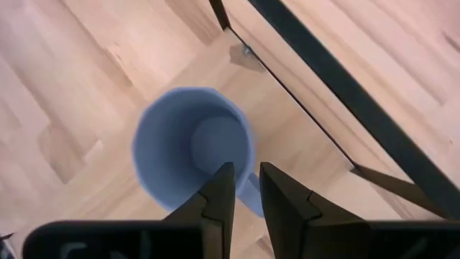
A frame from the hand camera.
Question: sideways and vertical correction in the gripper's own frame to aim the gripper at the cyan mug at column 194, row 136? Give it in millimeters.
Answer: 49 mm to the left, 37 mm down

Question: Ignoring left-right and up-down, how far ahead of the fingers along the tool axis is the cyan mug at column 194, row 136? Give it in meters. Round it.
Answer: About 0.14 m

